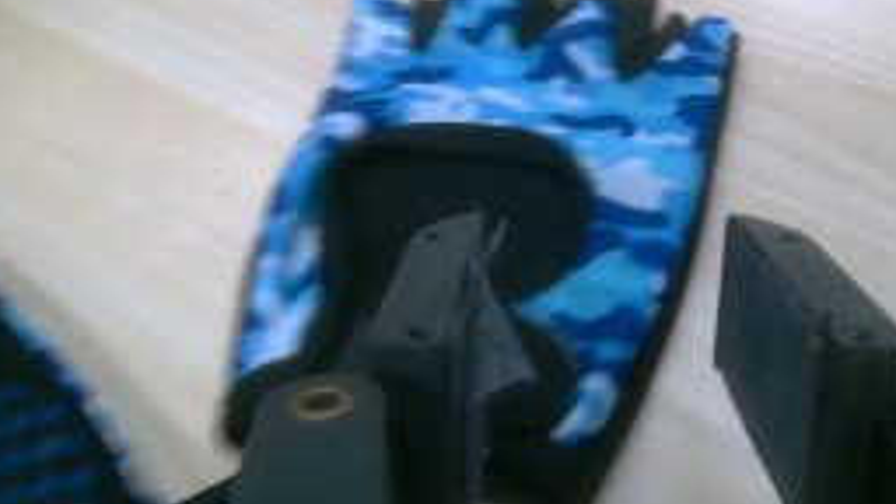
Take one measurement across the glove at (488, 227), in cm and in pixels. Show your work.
Physical span ≈ 8.1 cm
Opposite edges: (285, 173), (684, 279)
Span in pixels = √((684 - 285)² + (279 - 173)²) = 413 px
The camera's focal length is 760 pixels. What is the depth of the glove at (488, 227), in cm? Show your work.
Depth = focal length × physical span / span in pixels = 760 × 8.1 / 413 = 14.9 cm
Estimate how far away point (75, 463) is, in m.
0.140
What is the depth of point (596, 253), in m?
0.142
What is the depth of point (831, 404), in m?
0.072
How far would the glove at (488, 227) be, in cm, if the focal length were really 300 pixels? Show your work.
Depth = focal length × physical span / span in pixels = 300 × 8.1 / 413 = 5.9 cm
